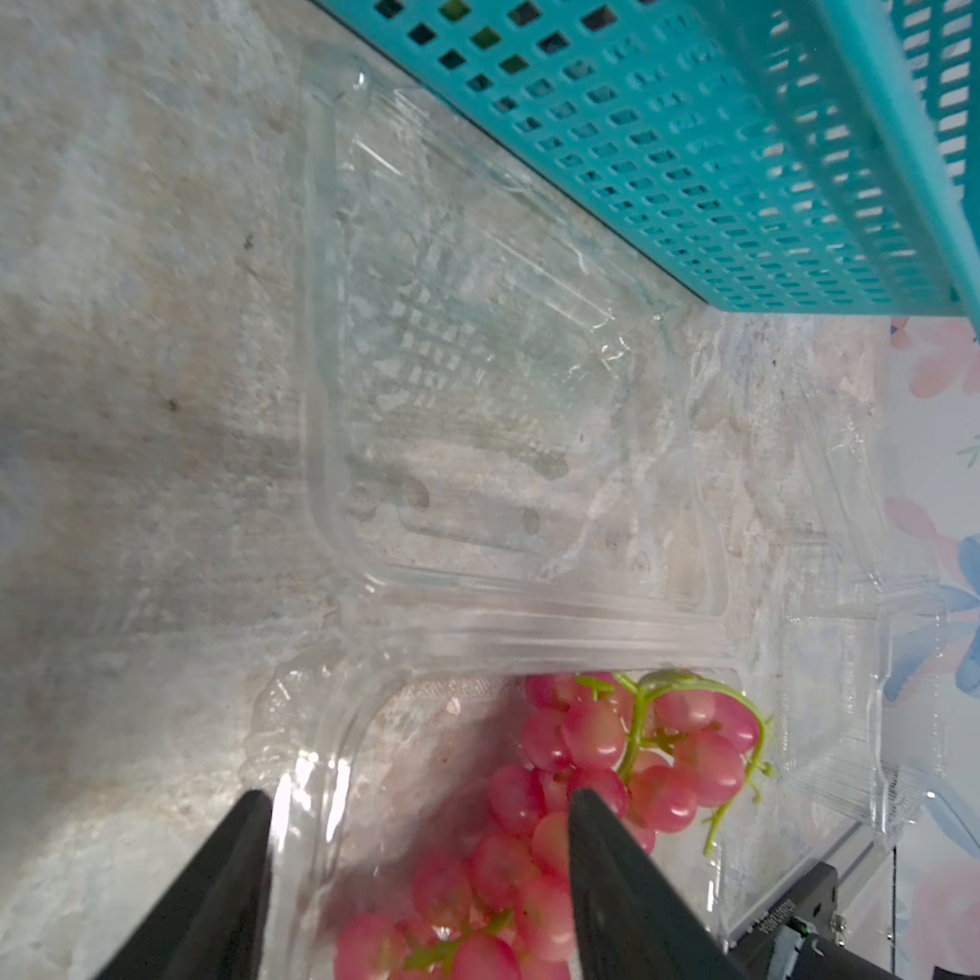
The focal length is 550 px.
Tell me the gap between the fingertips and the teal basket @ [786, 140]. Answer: 6.9 inches
